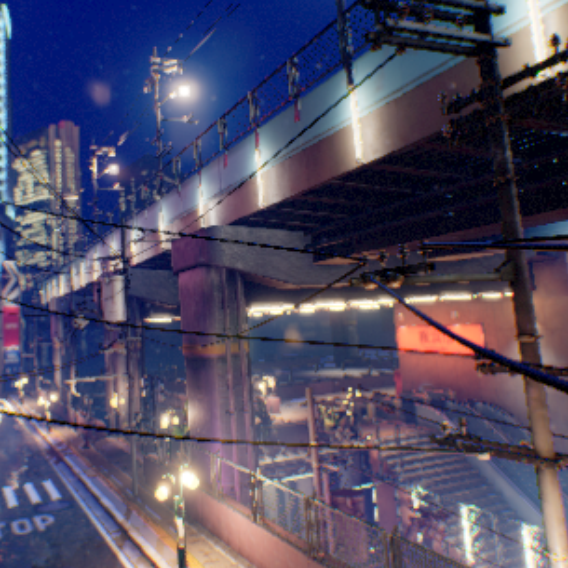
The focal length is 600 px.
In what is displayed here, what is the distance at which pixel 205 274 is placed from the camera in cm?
2132

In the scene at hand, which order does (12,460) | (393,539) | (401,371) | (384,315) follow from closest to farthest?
(393,539) → (12,460) → (401,371) → (384,315)

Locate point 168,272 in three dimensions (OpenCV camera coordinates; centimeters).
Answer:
(-691, -74, 3444)

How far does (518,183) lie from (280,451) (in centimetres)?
1528

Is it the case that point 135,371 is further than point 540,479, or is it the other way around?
point 135,371

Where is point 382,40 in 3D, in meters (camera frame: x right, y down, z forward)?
(1.09, -2.79, 6.74)

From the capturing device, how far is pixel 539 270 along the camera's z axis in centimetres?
3015

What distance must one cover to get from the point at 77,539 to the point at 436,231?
542 inches

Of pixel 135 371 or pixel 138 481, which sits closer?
pixel 138 481

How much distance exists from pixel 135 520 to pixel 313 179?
38.4 ft

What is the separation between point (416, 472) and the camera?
27.2 m

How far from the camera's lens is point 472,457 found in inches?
1125

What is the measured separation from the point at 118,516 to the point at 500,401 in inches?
834

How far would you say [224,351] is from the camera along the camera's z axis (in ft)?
69.7

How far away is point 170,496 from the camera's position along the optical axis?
20432 millimetres

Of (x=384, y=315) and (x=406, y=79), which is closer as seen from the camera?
(x=406, y=79)

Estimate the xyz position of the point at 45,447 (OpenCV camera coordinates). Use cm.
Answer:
(-1300, 877, 3169)

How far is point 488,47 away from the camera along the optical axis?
7.28 m

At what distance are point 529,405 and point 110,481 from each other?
19898mm

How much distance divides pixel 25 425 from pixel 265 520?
30.4m

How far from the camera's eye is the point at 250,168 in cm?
1932

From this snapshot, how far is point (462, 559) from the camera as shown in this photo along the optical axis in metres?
23.5

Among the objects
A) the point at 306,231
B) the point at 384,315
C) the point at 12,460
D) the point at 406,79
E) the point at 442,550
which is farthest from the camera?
the point at 384,315
